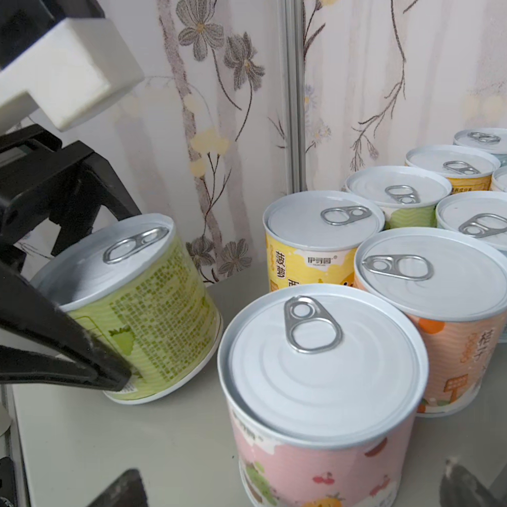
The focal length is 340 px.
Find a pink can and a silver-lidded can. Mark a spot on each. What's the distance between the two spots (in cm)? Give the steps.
Pink can: at (321, 354), depth: about 12.9 cm
Silver-lidded can: at (124, 280), depth: about 14.3 cm
Offset across the image: about 8.5 cm
Depth offset = 14.3 - 12.9 = 1.4 cm
Straight-line distance = sqrt(offset across the image^2 + depth offset^2) = sqrt(8.5^2 + 1.4^2) = 8.6 cm
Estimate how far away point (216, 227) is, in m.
0.856
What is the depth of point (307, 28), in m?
0.737
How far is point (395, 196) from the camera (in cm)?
24.1
